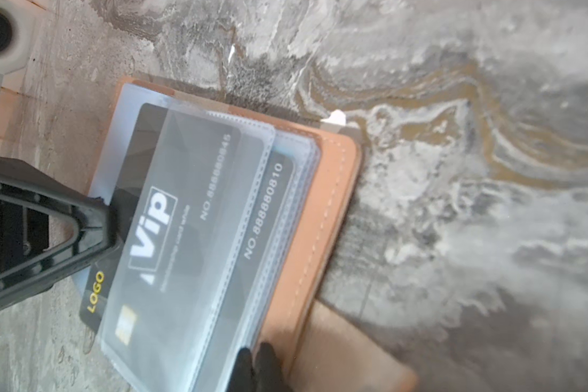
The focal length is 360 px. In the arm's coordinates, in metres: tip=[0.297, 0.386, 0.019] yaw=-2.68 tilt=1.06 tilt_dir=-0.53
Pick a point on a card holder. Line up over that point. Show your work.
Card holder: at (329, 213)
Where the gripper would land: (273, 362)
Gap right in the image ≈ 0.025 m
Gap up in the image ≈ 0.035 m
Image right, in the arm's axes = (cos(yaw), sin(yaw)) = (cos(-2.68), sin(-2.68)) = (-0.895, -0.445)
Image up, in the arm's axes = (-sin(yaw), cos(yaw)) = (0.445, -0.895)
Move = gap right × image right + gap up × image up = 0.025 × (-0.895, -0.445) + 0.035 × (0.445, -0.895) = (-0.007, -0.042) m
New position = tip + move = (0.297, 0.386) + (-0.007, -0.042) = (0.290, 0.344) m
Distance to move = √((-0.007)² + (-0.042)²) = 0.043 m
Lined up to begin with (within 0.02 m)? 0.043 ≥ 0.02, so no
